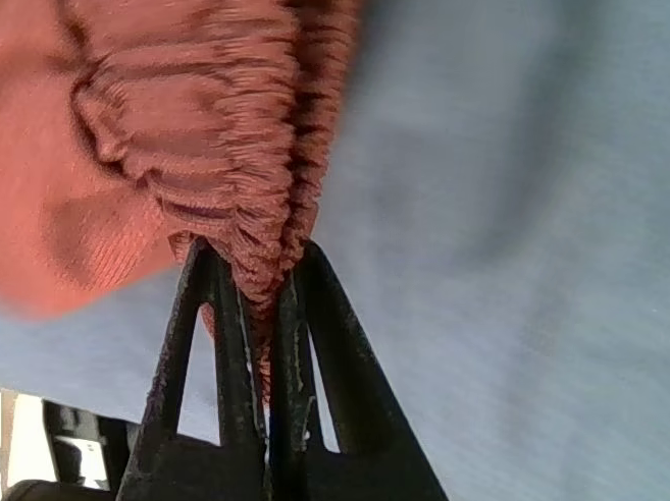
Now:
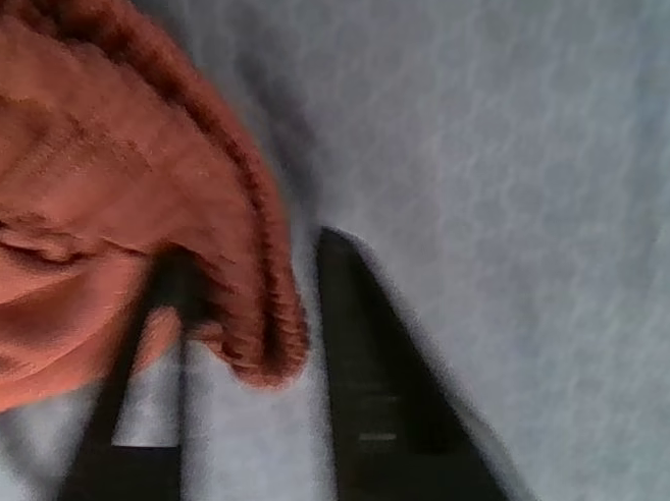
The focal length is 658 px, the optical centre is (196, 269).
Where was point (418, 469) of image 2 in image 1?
on the gripper
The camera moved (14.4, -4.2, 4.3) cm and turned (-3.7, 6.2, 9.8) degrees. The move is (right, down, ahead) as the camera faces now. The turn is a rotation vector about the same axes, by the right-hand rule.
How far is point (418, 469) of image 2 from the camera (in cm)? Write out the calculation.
Same point in image 1: it moves with the camera, so can't triangulate
Depth ≈ 8.0 cm
